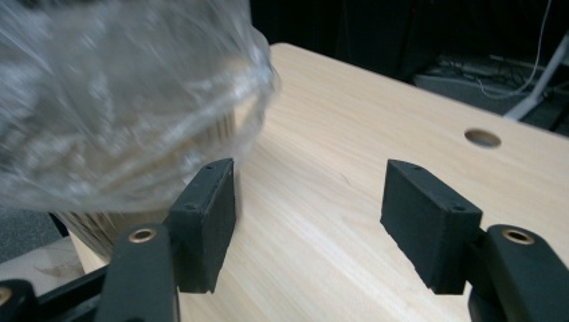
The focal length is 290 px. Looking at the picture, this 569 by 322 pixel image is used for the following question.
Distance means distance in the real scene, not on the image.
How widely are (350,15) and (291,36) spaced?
396mm

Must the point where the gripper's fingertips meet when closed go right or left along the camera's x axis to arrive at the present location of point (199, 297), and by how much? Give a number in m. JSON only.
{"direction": "left", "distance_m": 0.089}

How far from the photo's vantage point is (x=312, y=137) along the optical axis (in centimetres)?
46.0

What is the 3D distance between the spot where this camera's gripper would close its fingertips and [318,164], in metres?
0.302

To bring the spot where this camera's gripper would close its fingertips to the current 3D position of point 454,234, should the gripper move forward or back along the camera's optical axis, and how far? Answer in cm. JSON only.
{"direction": "back", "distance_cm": 4.3}

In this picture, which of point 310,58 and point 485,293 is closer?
point 485,293

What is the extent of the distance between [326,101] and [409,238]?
48.4 centimetres

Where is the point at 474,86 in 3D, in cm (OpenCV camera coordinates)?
(125.6, -48.9, 191.0)

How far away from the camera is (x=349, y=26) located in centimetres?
173.9

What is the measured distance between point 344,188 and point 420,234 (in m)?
0.297

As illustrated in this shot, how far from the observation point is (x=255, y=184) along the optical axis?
0.385 meters

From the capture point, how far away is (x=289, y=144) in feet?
1.468

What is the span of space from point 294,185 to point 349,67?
0.400 m

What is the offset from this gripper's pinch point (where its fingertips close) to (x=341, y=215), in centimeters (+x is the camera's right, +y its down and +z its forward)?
(5.9, 5.8, 22.9)

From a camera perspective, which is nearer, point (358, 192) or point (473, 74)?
point (358, 192)

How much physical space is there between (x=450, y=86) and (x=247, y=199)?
2.007 meters

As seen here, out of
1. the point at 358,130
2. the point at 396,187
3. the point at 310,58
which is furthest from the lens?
the point at 310,58

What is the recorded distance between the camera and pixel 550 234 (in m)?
0.315

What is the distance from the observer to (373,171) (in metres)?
0.398

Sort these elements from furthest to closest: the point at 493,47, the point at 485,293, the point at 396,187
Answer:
the point at 493,47 → the point at 396,187 → the point at 485,293

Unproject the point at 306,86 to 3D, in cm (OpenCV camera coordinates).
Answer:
(4.6, -15.1, 59.7)

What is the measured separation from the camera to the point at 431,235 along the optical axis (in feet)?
0.244

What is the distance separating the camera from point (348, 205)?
35.2 centimetres

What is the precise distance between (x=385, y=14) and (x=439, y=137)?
4.646 ft

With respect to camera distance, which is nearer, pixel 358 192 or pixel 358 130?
pixel 358 192

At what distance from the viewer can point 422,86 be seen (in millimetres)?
1921

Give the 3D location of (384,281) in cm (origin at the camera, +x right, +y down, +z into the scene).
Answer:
(9.7, 11.6, 28.0)
